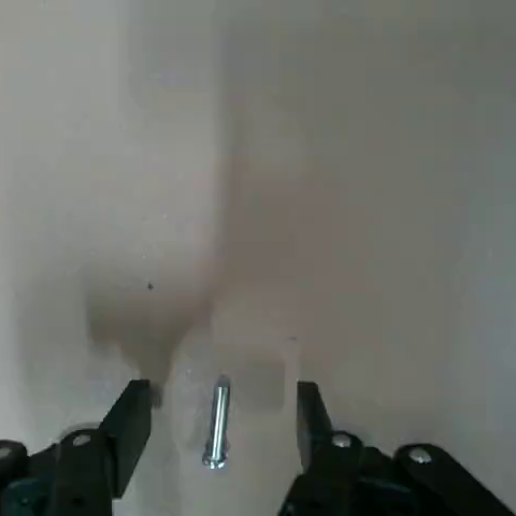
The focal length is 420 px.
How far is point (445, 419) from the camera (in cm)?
17.0
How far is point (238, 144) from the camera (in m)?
0.15
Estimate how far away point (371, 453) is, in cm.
10.9
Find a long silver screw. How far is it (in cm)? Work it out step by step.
Position in the image: (216, 424)
Opposite edges: (213, 467), (228, 378)
Size in pixels = sqrt((228 - 213)^2 + (467 - 378)^2) = 90 px
Real size ≈ 3.7 cm
Depth = focal length * real size / size in pixels = 420 * 3.7 / 90 = 17.3 cm
